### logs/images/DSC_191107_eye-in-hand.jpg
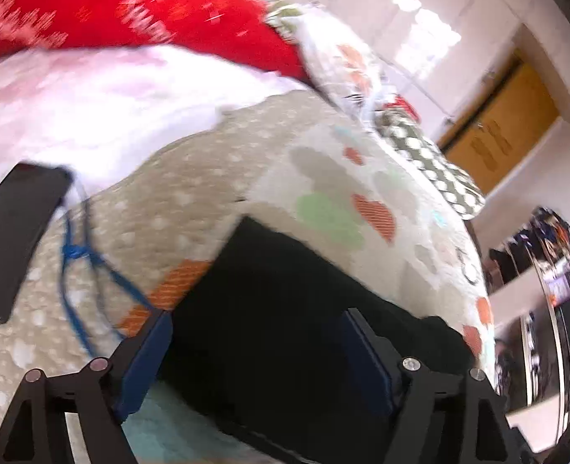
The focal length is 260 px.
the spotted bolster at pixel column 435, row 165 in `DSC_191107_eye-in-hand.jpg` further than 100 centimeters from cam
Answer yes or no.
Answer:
No.
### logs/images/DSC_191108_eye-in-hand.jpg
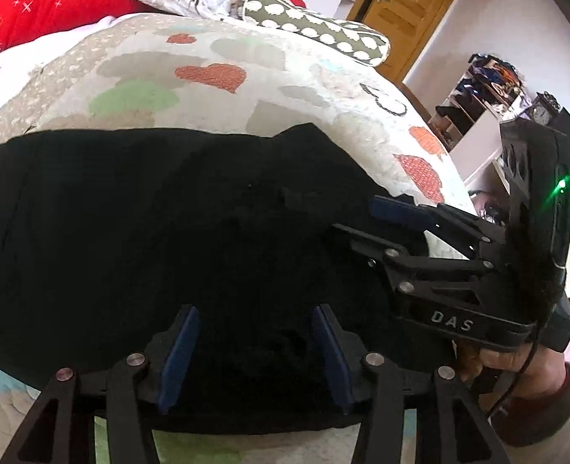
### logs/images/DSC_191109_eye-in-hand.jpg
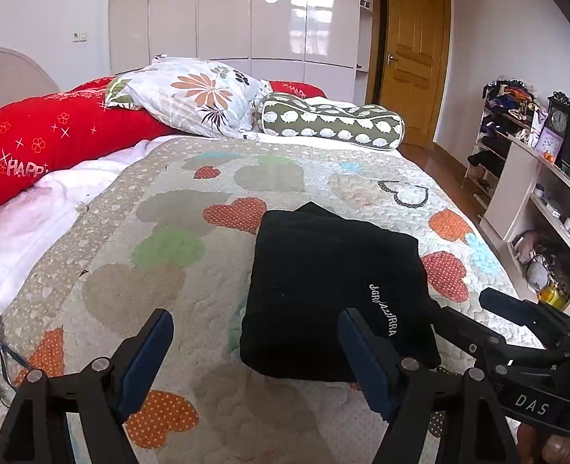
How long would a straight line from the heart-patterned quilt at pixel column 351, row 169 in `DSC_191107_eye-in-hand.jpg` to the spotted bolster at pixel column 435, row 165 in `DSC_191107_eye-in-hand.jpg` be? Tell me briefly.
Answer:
Straight line: 40 centimeters.
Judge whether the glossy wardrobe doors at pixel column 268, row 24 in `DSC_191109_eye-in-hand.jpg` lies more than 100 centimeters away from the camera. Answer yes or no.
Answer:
Yes.
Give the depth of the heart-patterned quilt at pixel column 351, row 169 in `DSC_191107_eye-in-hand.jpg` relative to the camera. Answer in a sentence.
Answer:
That's 42 centimeters.
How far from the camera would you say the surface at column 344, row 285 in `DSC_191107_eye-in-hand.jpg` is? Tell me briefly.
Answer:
Around 21 centimeters.
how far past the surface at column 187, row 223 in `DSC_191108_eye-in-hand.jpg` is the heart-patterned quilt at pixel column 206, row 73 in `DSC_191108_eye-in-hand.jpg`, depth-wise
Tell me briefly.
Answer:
14 centimeters behind.
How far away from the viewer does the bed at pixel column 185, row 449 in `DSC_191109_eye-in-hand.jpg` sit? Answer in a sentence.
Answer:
The depth is 13 centimeters.
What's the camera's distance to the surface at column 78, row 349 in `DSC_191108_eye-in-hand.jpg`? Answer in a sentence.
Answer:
That's 8 centimeters.
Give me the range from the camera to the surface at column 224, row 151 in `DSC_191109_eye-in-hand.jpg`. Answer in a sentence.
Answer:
That's 54 centimeters.
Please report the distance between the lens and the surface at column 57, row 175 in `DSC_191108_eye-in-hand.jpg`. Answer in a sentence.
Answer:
The surface at column 57, row 175 in `DSC_191108_eye-in-hand.jpg` sits about 11 centimeters away.
